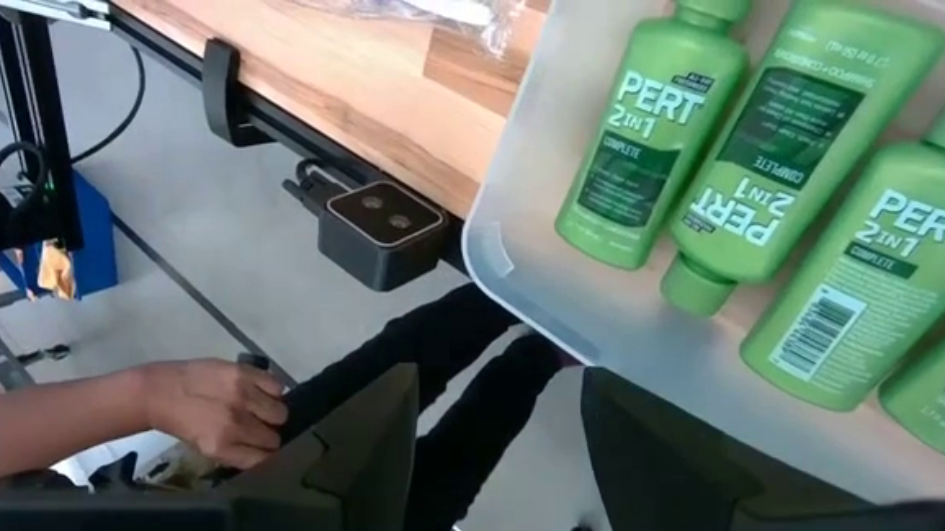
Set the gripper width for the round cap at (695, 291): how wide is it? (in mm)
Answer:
15 millimeters
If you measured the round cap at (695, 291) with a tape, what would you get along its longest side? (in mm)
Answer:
22 millimeters
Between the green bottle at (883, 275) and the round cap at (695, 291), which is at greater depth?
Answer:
The round cap
